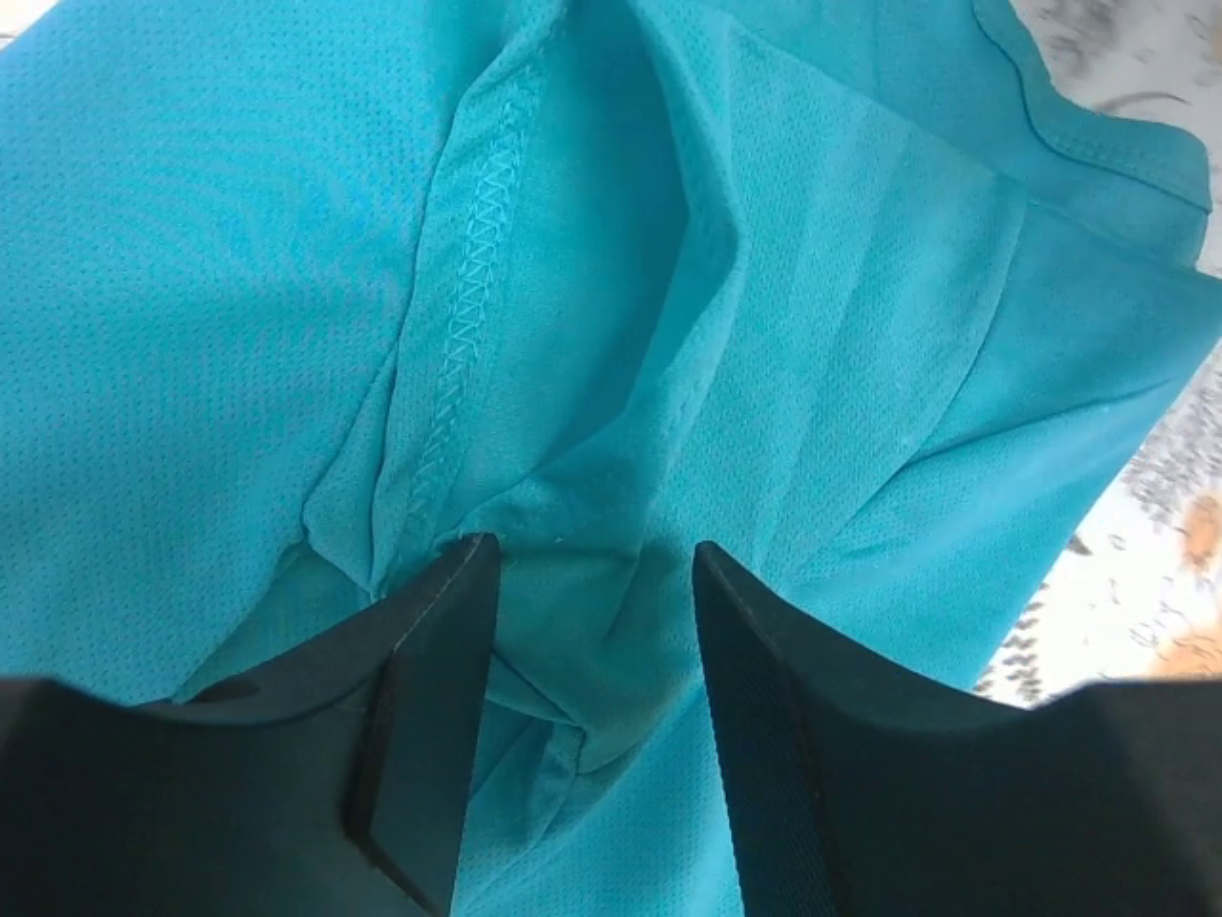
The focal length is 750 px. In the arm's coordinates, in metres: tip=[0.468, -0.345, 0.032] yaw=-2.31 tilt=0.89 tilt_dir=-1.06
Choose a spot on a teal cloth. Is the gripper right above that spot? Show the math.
Teal cloth: at (608, 285)
Going straight down, the gripper lands at: (589, 555)
Gap right in the image ~ 0.006 m
Gap up in the image ~ 0.054 m
Image right, in the arm's axes = (cos(yaw), sin(yaw)) = (cos(-2.31), sin(-2.31)) = (-0.674, -0.739)
Image up, in the arm's axes = (-sin(yaw), cos(yaw)) = (0.739, -0.674)
Move = gap right * image right + gap up * image up = 0.006 * (-0.674, -0.739) + 0.054 * (0.739, -0.674) = (0.036, -0.041) m
Target = tip + move = (0.468, -0.345) + (0.036, -0.041) = (0.504, -0.386) m
Distance to move = sqrt(0.036**2 + (-0.041)**2) = 0.055 m
Lined up (within 0.02 m)? 0.055 >= 0.02, so no
